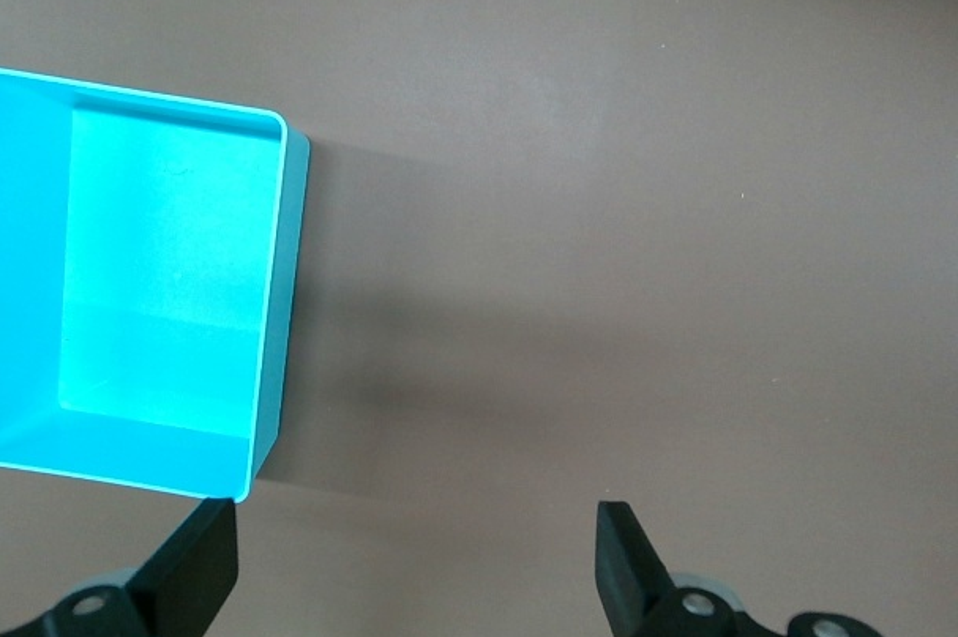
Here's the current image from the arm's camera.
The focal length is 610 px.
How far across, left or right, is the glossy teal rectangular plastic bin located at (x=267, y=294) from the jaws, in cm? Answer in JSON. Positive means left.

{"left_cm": 14}

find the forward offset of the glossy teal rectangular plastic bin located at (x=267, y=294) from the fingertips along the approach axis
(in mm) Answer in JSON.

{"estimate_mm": 308}

